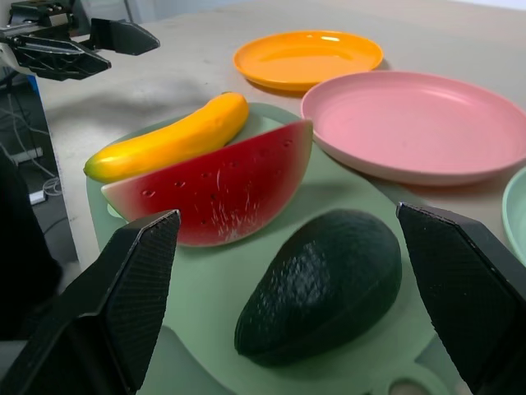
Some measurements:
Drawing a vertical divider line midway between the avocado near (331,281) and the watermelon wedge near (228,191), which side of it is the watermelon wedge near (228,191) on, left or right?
Left.
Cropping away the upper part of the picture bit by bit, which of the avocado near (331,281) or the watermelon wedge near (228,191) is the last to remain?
The avocado.
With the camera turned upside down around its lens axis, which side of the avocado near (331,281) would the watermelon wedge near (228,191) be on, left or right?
Right.
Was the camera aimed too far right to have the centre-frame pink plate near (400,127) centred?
No.
